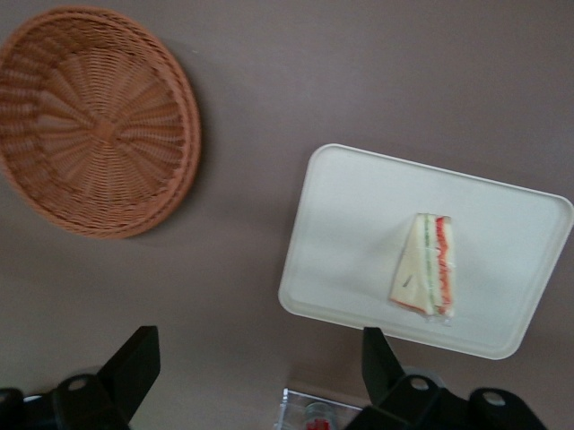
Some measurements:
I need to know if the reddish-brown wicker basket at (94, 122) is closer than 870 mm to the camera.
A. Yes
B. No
A
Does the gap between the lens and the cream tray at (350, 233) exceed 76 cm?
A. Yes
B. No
B
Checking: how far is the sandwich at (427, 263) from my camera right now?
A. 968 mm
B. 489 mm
B
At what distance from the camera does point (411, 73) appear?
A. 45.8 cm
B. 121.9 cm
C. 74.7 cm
A
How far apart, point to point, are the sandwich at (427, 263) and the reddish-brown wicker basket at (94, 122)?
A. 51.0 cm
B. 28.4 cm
A
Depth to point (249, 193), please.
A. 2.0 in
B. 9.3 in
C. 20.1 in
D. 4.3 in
C
